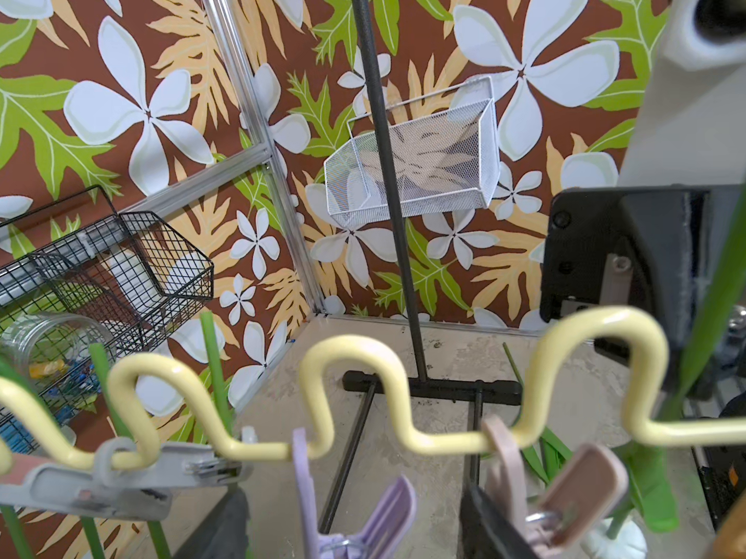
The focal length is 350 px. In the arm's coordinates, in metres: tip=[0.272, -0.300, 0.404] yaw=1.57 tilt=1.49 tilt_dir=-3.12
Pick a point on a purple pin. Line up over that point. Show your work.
Purple pin: pixel (349, 543)
Going straight down, the gripper lands at: (365, 524)
Gap right in the image ≈ -0.002 m
Gap up in the image ≈ -0.009 m
Image right, in the arm's axes = (cos(yaw), sin(yaw)) = (cos(1.57), sin(1.57)) = (0.001, 1.000)
Image up, in the arm's axes = (-sin(yaw), cos(yaw)) = (-1.000, 0.001)
Move = gap right × image right + gap up × image up = -0.002 × (0.001, 1.000) + (-0.009) × (-1.000, 0.001) = (0.009, -0.002) m
New position = tip + move = (0.272, -0.300) + (0.009, -0.002) = (0.281, -0.302) m
Length of the move = √(0.009² + (-0.002)²) = 0.009 m
Already lined up (within 0.02 m)? 0.009 < 0.02, so yes
